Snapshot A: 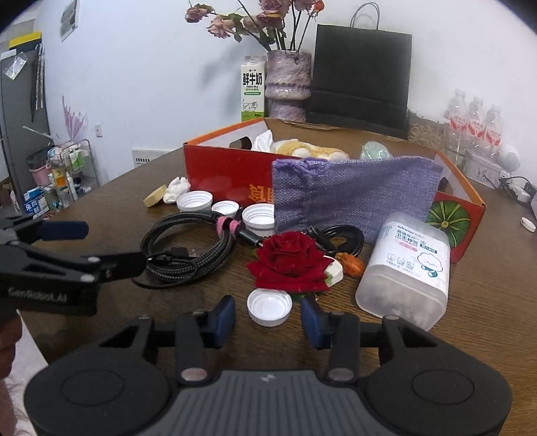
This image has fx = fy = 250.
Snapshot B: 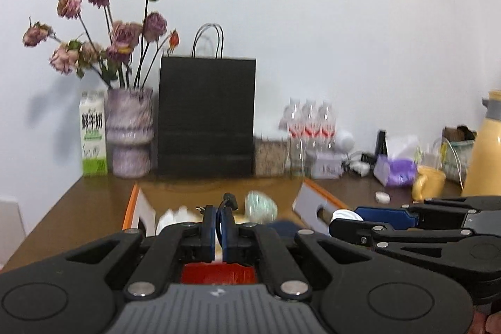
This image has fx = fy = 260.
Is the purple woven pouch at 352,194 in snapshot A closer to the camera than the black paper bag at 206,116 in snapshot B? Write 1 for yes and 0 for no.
1
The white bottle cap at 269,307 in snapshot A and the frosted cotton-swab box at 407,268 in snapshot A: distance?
95 millimetres
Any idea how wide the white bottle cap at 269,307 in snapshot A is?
29 millimetres
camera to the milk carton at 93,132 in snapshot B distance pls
659 millimetres
